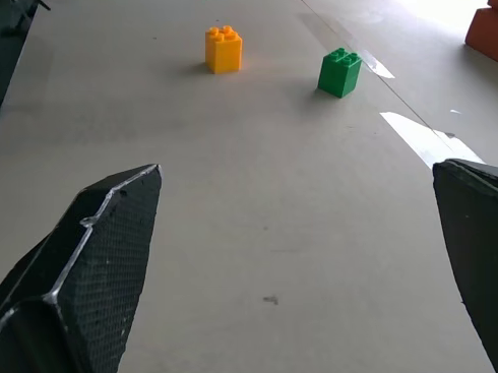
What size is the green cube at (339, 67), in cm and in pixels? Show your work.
Real size ≈ 4.7 cm
Endpoints: (333, 95), (344, 51)
Apparent size = √((344 − 333)² + (95 − 51)²) = 45 px
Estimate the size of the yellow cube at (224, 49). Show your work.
Real size ≈ 4.9 cm
Endpoints: (224, 27), (224, 72)
Apparent size = 72 − 27 = 45 px
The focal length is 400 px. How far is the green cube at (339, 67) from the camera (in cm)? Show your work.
Depth = focal length × real size ÷ apparent size = 400 × 4.7 ÷ 45 = 41.8 cm
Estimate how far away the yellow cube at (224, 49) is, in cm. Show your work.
Depth = focal length × real size ÷ apparent size = 400 × 4.9 ÷ 45 = 43.6 cm
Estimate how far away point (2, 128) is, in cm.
33.7
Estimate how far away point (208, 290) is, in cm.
23.6
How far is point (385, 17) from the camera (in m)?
0.633
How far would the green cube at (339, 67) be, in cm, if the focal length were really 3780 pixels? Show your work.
Depth = focal length × real size ÷ apparent size = 3780 × 4.7 ÷ 45 = 394.8 cm
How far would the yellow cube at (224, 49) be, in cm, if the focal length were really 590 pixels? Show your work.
Depth = focal length × real size ÷ apparent size = 590 × 4.9 ÷ 45 = 64.2 cm
